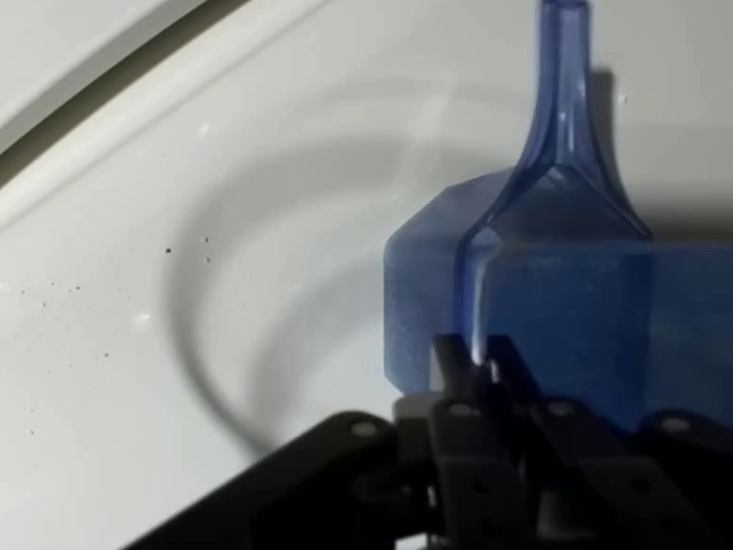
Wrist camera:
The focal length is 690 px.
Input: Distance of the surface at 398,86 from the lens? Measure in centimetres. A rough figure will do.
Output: approximately 25cm
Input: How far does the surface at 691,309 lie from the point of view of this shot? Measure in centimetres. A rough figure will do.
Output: approximately 18cm
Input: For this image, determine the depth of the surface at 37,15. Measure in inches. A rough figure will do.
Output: approximately 10in
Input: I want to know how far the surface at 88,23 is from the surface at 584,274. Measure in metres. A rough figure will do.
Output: approximately 0.18m
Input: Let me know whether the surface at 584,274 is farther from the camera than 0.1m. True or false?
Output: true
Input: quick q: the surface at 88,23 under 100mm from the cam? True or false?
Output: false
